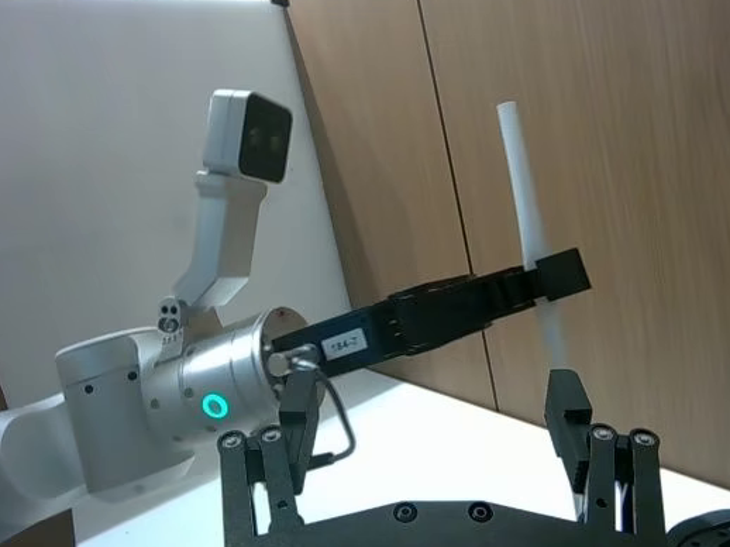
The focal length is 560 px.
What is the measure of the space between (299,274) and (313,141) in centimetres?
22.7

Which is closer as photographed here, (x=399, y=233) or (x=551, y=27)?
(x=551, y=27)

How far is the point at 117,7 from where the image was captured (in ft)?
2.571

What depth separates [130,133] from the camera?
0.802 meters

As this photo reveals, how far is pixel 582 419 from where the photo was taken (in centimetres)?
15.4

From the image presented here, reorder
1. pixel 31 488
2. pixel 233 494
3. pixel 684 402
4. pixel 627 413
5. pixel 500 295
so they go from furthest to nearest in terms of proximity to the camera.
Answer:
pixel 627 413, pixel 684 402, pixel 31 488, pixel 500 295, pixel 233 494

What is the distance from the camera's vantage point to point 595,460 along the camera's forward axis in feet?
0.460

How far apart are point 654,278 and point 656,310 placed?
32mm

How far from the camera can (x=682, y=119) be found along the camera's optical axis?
0.424 m

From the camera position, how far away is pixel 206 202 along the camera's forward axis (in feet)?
0.921

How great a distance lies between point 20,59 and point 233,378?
0.684 m

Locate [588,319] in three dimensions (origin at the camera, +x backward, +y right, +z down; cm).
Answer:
(-56.4, 23.3, 4.8)

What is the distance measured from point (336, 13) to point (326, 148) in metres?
0.217

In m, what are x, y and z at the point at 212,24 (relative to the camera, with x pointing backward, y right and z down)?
(-0.850, -0.231, -0.378)

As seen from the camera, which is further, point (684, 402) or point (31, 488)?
point (684, 402)

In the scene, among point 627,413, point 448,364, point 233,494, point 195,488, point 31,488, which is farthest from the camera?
point 448,364

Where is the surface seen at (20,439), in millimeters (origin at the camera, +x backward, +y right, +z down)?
(-307, -185, 89)

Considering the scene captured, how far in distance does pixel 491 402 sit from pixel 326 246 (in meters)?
0.401

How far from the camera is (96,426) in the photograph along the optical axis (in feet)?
0.976

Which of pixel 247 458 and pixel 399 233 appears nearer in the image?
pixel 247 458

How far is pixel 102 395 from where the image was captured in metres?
0.297

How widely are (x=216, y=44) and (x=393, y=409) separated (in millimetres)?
612

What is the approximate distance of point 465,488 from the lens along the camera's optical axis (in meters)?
0.577
